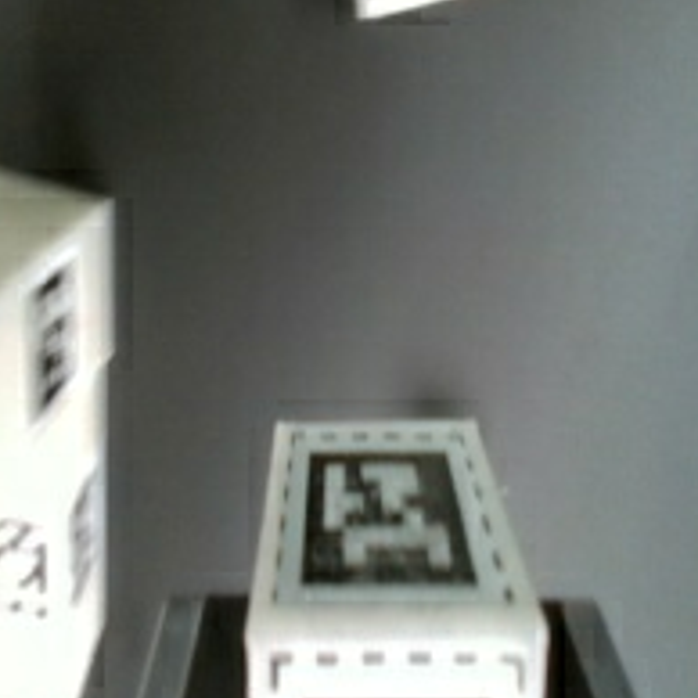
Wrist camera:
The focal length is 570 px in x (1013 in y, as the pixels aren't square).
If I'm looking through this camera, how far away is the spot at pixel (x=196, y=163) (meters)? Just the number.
0.18

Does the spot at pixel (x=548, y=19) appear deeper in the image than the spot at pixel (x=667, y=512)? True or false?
False.

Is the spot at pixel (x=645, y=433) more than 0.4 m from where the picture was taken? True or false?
False.

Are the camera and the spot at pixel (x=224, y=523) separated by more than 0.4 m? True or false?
False.

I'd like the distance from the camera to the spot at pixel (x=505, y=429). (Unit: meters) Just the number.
0.20

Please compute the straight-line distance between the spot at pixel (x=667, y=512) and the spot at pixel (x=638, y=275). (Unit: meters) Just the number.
0.05

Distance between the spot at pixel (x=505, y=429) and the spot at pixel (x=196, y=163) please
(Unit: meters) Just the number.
0.11

